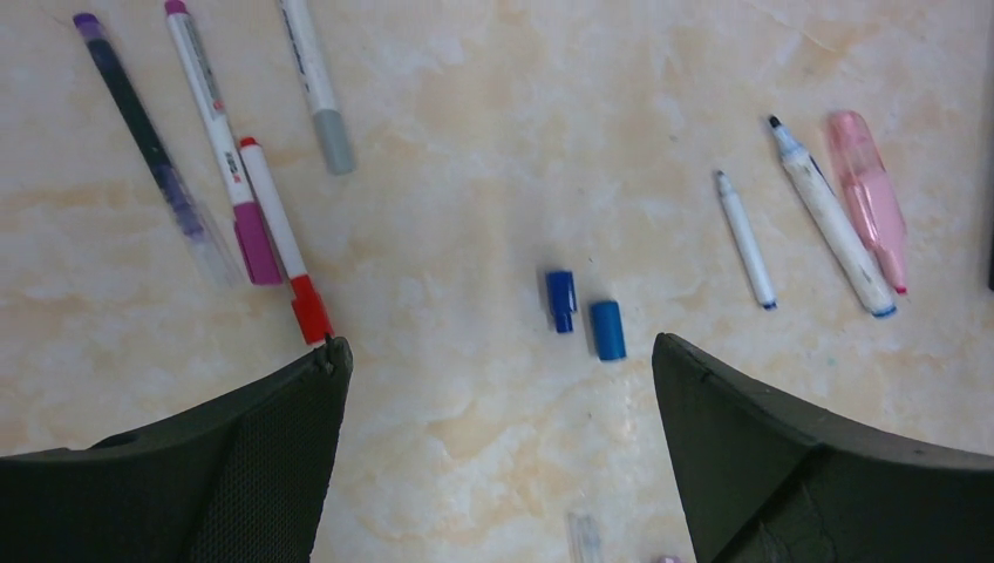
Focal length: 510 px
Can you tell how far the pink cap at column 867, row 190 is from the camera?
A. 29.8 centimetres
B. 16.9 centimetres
A
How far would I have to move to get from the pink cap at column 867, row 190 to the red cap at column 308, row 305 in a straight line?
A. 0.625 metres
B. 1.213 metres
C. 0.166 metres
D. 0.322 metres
D
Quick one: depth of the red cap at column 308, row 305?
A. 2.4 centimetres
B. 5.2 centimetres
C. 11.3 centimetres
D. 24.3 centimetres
D
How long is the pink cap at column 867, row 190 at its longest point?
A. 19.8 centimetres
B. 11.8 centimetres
B
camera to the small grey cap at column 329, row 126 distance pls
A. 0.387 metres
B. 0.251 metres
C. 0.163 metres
B
